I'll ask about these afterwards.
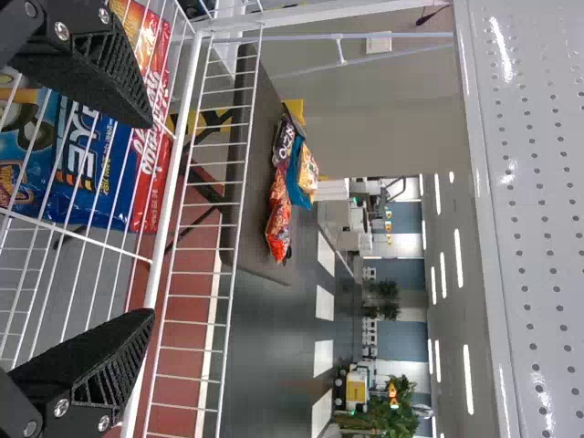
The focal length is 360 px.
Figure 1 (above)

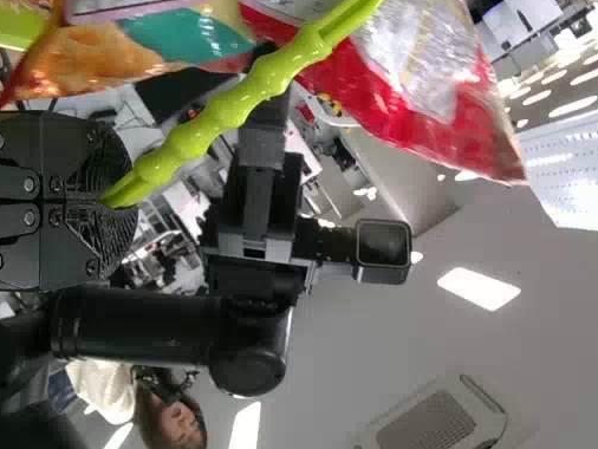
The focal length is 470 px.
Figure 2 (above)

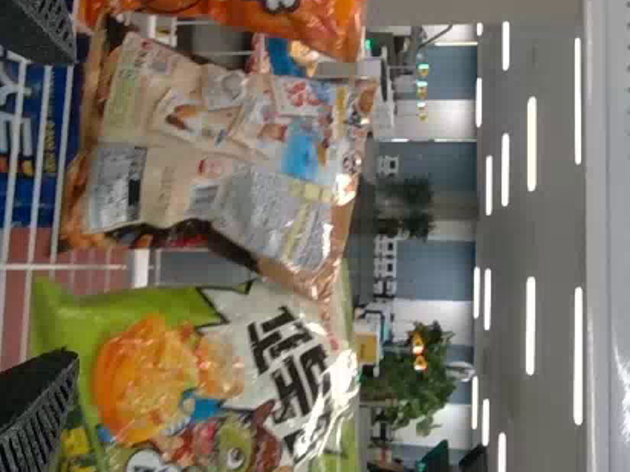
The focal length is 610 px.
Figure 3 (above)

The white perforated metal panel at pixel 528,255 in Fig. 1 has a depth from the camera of 0.32 m.
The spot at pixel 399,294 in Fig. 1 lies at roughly 9.59 m from the camera.
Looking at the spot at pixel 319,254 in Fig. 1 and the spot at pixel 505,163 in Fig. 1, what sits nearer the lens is the spot at pixel 505,163 in Fig. 1.
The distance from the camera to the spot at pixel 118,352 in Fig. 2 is 0.42 m.
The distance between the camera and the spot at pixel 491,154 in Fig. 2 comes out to 0.19 m.
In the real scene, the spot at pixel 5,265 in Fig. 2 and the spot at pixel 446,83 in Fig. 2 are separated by 0.18 m, point to point.
